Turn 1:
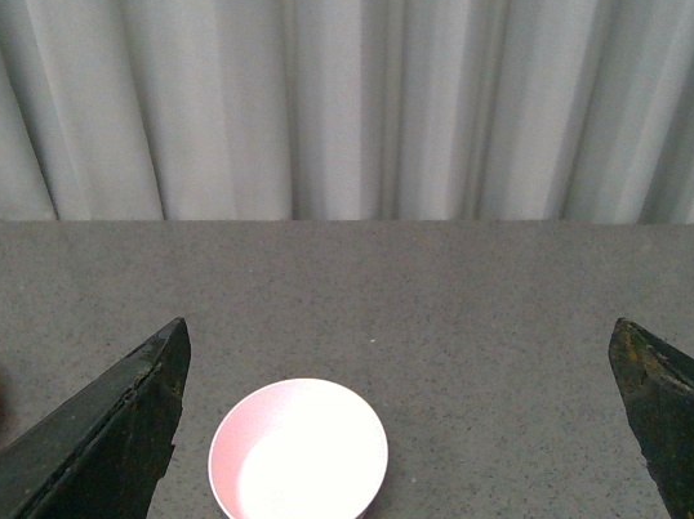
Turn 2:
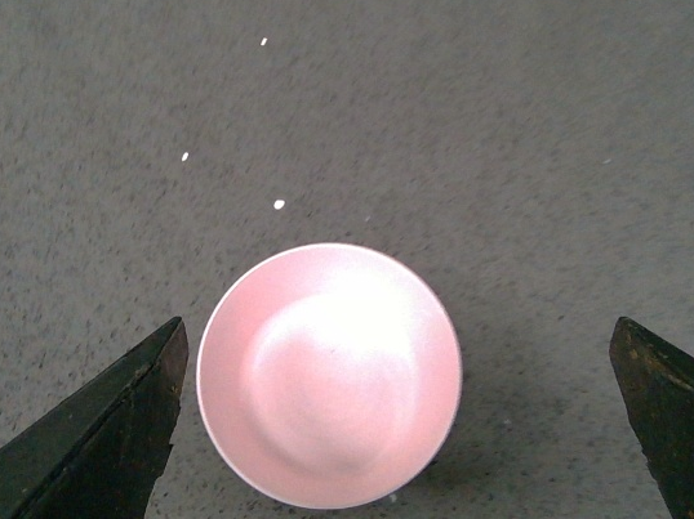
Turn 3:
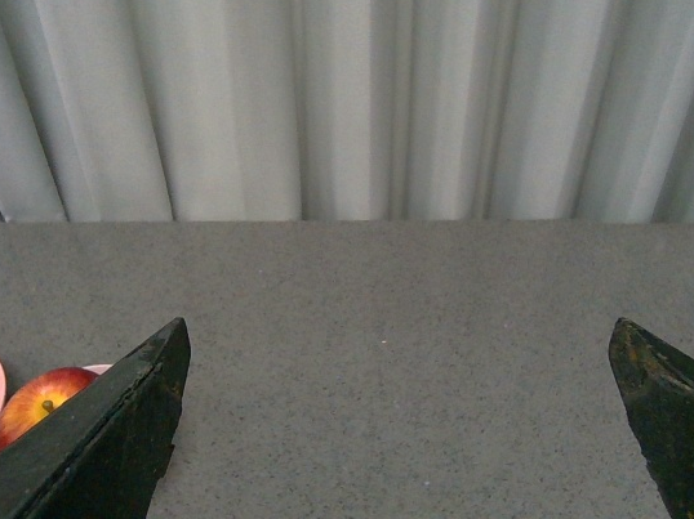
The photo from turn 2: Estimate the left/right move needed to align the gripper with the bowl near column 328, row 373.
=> Left by 0.7 inches
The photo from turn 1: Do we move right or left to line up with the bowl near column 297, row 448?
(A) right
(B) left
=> (B)
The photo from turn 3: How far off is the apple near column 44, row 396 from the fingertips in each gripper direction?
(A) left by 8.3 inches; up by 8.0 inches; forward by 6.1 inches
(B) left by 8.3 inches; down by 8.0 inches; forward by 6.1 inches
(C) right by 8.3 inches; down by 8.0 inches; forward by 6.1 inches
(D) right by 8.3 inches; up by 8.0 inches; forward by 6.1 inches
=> (B)
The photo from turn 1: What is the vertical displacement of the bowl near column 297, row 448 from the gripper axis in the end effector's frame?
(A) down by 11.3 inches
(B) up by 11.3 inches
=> (A)
